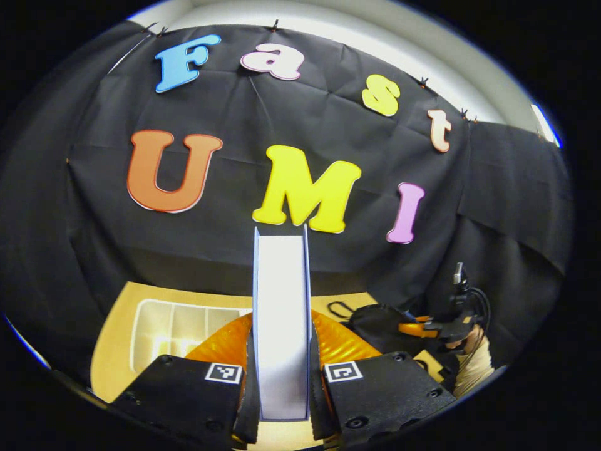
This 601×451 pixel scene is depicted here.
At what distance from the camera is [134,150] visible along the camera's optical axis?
412 mm

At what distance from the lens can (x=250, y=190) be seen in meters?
0.616

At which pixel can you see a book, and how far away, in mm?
[281, 312], 110 mm

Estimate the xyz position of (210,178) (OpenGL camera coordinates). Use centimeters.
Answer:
(-27.2, 16.3, -54.9)

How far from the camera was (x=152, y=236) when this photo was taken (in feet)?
1.699

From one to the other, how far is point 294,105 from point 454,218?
101.9 centimetres

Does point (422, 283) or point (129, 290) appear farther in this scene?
point (422, 283)

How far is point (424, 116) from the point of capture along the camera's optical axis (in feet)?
2.229

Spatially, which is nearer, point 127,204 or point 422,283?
point 127,204

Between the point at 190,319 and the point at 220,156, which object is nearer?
the point at 190,319

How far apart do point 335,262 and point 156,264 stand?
68.9cm

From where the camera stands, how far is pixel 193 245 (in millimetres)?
582

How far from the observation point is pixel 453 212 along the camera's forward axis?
0.874m

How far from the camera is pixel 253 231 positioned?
25.83 inches

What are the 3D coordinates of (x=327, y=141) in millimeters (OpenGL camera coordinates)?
(97, 323, -627)

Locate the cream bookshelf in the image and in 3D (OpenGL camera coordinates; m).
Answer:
(166, 322), at (-0.322, -0.272, -0.354)

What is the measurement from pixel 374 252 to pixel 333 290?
0.895 feet

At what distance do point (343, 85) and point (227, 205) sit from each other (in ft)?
2.152

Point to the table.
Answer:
(114, 350)

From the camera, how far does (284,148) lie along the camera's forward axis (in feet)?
1.964
